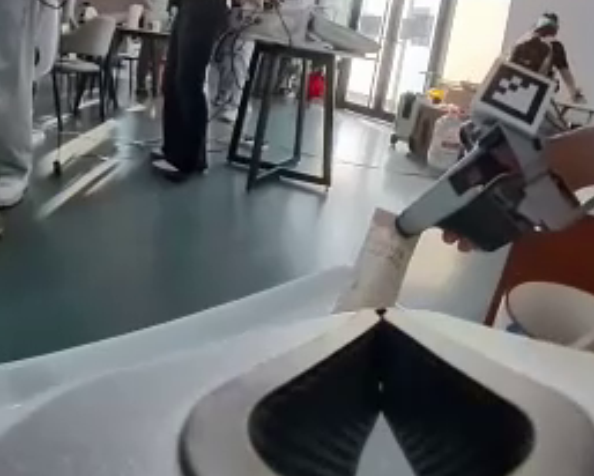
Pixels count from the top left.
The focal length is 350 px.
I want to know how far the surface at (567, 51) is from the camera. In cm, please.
about 221.5 cm
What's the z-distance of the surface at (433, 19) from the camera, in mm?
about 3513 mm
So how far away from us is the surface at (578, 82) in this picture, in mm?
about 2234 mm
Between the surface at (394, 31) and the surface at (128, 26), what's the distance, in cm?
about 327.6 cm
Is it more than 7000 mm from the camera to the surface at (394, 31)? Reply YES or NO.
NO
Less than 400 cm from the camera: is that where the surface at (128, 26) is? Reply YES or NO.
YES
